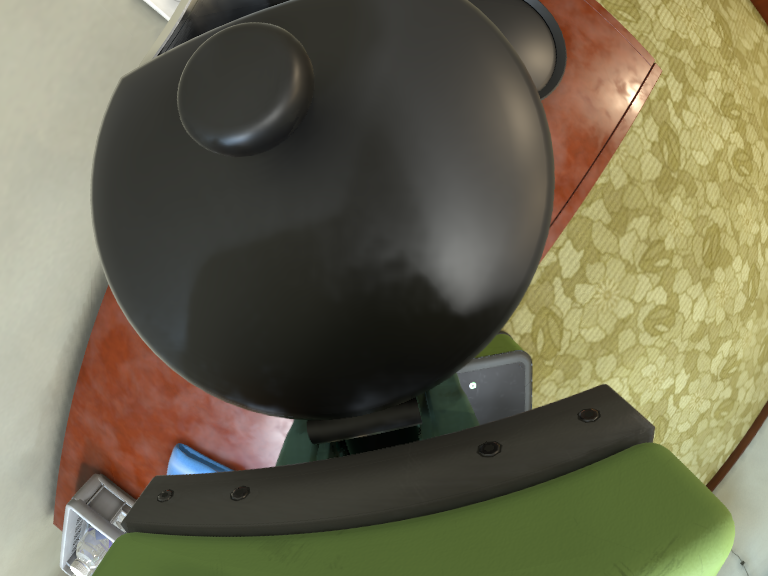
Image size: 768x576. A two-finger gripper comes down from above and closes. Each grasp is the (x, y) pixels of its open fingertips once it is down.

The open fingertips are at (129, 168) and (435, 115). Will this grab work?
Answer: Yes

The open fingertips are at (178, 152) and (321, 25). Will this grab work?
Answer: Yes

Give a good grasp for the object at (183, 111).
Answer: [[164, 114], [379, 104]]

